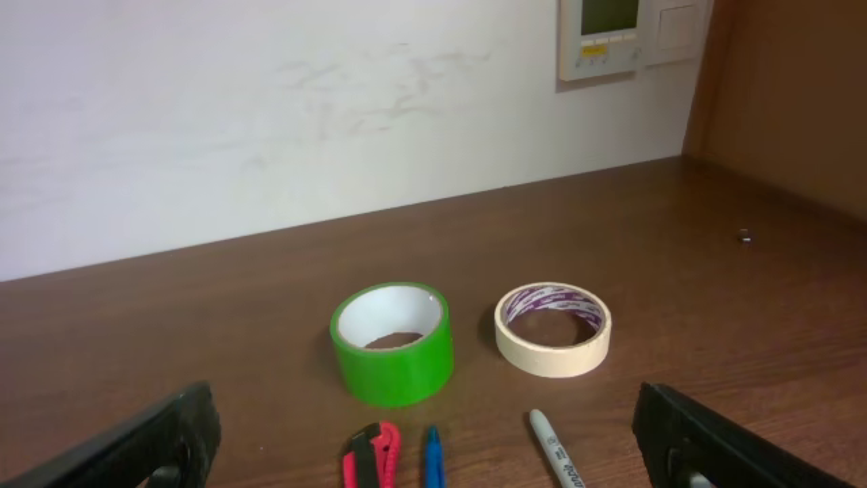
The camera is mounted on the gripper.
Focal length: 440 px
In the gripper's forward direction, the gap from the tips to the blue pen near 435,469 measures 111 mm.
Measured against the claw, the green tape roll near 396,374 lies left.
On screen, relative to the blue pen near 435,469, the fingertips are higher.
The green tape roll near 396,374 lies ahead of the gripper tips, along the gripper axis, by 167 mm.
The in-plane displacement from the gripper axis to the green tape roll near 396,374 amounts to 24 mm to the left and 138 mm down.
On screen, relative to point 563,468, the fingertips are higher.
